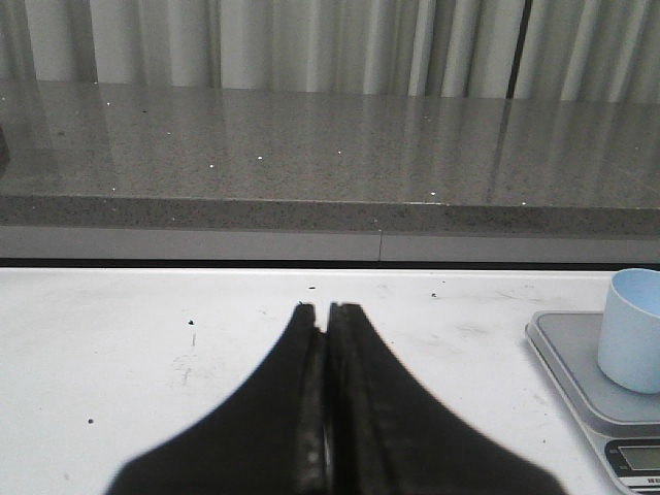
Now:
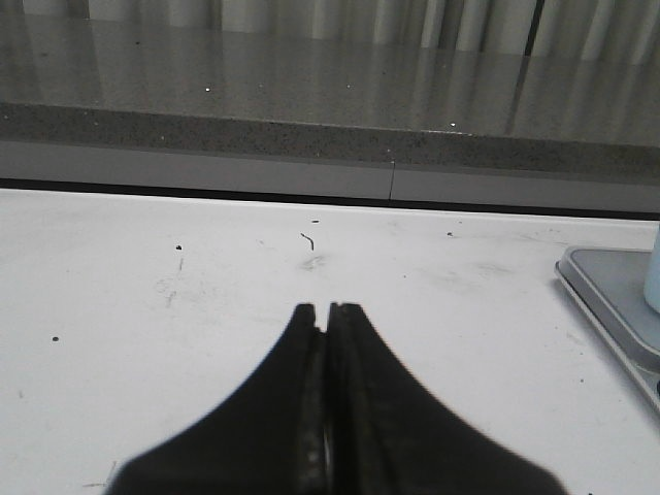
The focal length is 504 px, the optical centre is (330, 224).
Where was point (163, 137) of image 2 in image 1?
[174, 218]
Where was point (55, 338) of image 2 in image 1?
[90, 420]
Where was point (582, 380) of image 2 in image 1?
[544, 440]
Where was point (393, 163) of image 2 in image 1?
[380, 231]
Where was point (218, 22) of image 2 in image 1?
[218, 80]
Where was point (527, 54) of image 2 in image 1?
[509, 96]
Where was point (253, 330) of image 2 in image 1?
hidden
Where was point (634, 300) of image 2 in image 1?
[590, 365]
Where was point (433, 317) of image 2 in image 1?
hidden
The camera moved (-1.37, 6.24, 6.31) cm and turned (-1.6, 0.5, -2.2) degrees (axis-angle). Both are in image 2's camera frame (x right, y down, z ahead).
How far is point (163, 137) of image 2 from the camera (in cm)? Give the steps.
Match in image 1: (174, 218)
Lens distortion: small
With the camera's turn undone = (174, 218) rotated by (1.6, -0.5, 2.2) degrees = (170, 198)
Parallax in y = 198 − 137 = 61 px
Pixels from centre = 198 − 224 = -26 px
Depth = (focal length × move down − pixels from centre × move ahead) / parallax = (504 × 6.24 − (-26) × 6.31) / 61 = (3144.96 − (-164.06)) / 61 = 3309.02 / 61 = 54.2 cm
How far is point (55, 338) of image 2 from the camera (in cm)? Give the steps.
Match in image 1: (90, 420)
Lens distortion: small
With the camera's turn undone = (90, 420) rotated by (1.6, -0.5, 2.2) degrees = (80, 395)
Parallax in y = 395 − 338 = 57 px
Pixels from centre = 395 − 224 = 171 px
Depth = (focal length × move down − pixels from centre × move ahead) / parallax = (504 × 6.24 − 171 × 6.31) / 57 = (3144.96 − 1079.01) / 57 = 2065.95 / 57 = 36.2 cm
